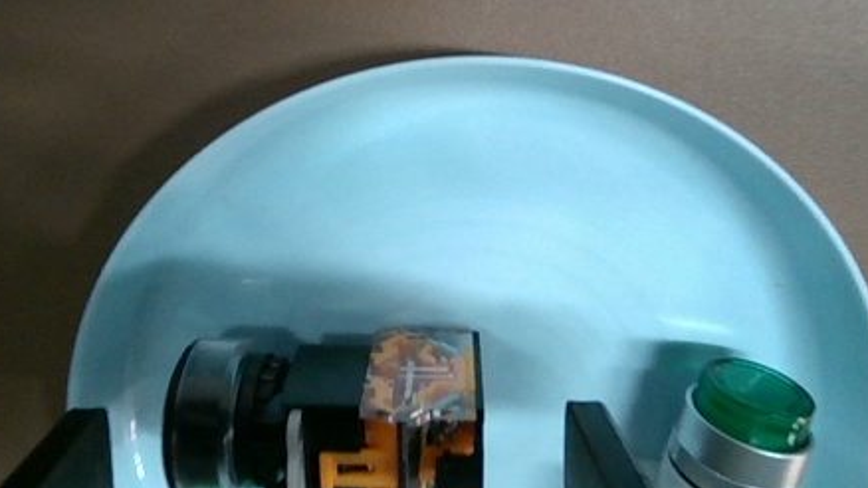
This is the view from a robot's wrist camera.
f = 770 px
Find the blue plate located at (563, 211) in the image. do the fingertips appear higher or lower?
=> Lower.
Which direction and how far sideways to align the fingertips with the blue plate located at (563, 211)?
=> 49 millimetres right.
